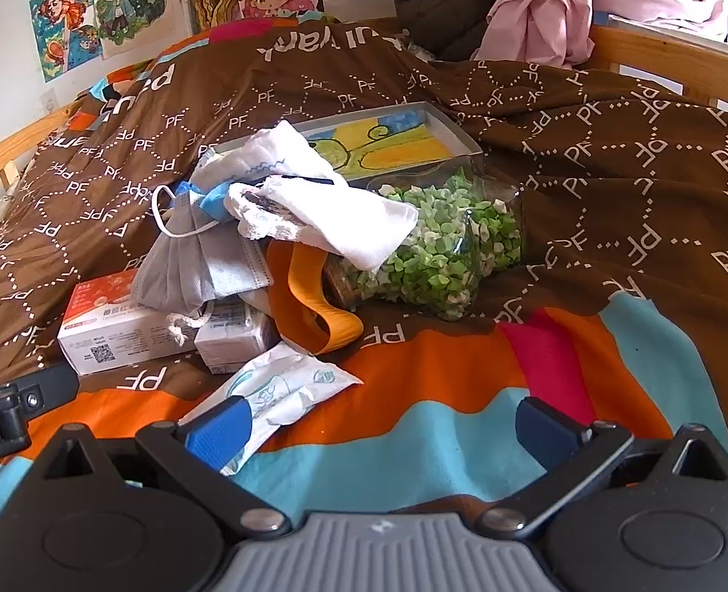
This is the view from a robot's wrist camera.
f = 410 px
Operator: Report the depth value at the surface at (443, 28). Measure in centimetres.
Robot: approx. 76.7 centimetres
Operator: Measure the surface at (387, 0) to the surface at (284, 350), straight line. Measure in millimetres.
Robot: approx. 1247 millimetres
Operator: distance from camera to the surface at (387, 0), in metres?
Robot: approx. 1.057 metres
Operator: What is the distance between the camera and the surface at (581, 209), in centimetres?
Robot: approx. 34.6 centimetres
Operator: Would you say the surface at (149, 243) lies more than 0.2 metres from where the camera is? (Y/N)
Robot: Y
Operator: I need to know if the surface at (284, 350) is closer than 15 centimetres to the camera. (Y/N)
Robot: N
